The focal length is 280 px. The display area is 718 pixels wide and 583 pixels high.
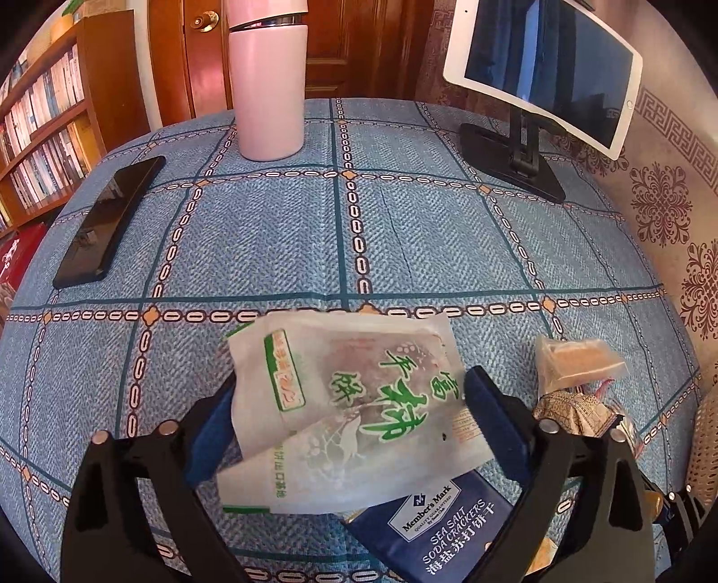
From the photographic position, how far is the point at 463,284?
158 mm

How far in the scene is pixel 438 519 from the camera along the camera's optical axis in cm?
7.6

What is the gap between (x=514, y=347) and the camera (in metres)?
0.137

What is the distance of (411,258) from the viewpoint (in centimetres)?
16.6

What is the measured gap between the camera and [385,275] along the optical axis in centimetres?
15.7

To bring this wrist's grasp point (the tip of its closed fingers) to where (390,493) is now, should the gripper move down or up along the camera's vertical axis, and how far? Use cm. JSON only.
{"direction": "down", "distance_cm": 3.5}

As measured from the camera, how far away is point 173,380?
110mm

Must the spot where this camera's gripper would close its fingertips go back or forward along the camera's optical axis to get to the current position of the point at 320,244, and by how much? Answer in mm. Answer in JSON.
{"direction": "forward", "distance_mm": 35}

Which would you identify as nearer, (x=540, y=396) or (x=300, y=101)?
(x=540, y=396)

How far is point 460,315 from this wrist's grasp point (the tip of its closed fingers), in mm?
64

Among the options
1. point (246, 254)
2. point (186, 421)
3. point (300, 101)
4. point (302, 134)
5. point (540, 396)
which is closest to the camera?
point (186, 421)

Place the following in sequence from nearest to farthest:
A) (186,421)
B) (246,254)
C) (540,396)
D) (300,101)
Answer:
(186,421), (540,396), (246,254), (300,101)

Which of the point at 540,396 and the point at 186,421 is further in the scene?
the point at 540,396

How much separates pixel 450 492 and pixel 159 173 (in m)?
0.335

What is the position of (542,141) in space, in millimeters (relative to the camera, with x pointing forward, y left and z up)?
(344, -324, 267)

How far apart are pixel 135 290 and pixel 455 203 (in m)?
0.243

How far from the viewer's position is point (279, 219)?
0.175m

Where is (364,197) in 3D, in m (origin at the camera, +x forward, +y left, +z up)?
(0.195, -0.006, 0.071)

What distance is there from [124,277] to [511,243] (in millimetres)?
281

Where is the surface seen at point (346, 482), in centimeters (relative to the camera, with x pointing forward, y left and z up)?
(7.3, 0.3, -6.0)

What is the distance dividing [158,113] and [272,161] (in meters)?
0.798

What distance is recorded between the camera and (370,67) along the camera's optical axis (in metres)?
0.583

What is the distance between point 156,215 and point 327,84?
2.314ft

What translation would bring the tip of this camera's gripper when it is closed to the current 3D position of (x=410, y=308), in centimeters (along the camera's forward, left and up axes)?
(1.5, -2.9, 2.7)

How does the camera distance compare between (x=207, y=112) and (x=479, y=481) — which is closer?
(x=479, y=481)

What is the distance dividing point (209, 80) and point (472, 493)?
38.14 inches

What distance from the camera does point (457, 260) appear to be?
0.169 metres
